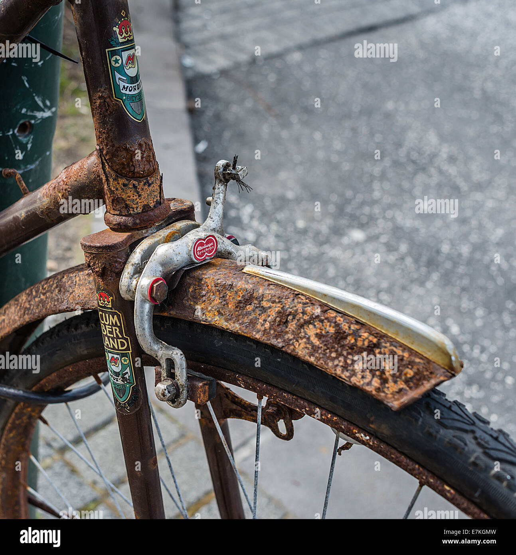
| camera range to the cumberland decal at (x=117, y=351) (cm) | 56.5 |
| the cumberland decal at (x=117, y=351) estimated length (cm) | 7.6 |
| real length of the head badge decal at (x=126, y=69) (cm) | 6.0 |
